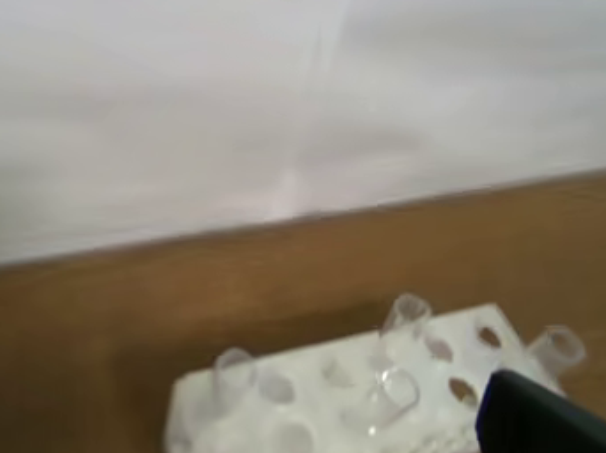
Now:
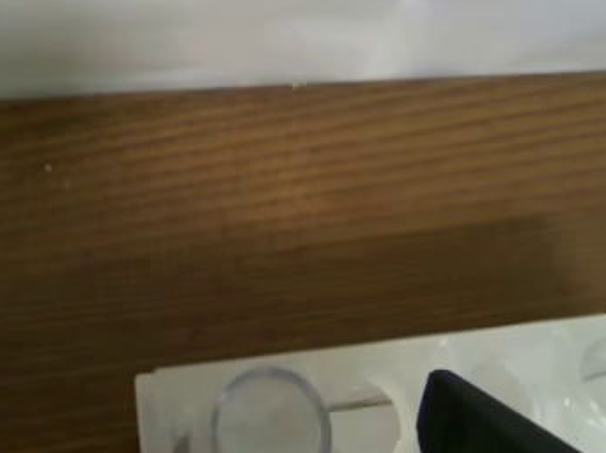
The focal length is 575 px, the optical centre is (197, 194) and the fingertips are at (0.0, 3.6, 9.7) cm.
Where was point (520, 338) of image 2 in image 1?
[339, 347]
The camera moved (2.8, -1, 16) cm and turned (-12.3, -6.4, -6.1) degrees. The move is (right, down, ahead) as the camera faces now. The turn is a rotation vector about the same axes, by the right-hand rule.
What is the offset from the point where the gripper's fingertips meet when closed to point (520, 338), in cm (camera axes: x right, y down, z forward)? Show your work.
Same point in image 1: (339, 347)
Lens distortion: small
Without the rotation = (339, 347) rotated by (12.3, 6.4, 6.1) degrees = (392, 240)
Disparity in x = 392 - 520 = -128 px
Pixels from centre = 392 - 197 = 195 px
Depth = (focal length · move right - pixels from centre · move ahead) / disparity = (575 · 2.8 - 195 · 16) / (-128) = (1610 - 3120) / (-128) = -1510 / (-128) = 11.8 cm
Right of the camera = (x - centre x) · depth / focal length = (520 - 197) · 11.8 / 575 = 6.6 cm
Down from the camera = (y - centre y) · depth / focal length = (338 - 194) · 11.8 / 575 = 3.0 cm
From the fingertips = (right, down, depth) - fingertips = (6.6, 3.0, 11.8) - (0.0, 3.6, 9.7) = (6.6, -0.6, 2.1) cm
Between the fingers? no
